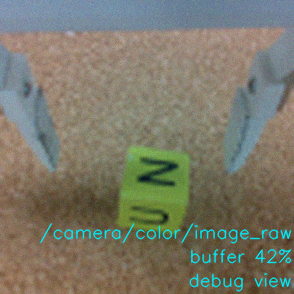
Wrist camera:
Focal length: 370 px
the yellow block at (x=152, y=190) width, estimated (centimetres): 3
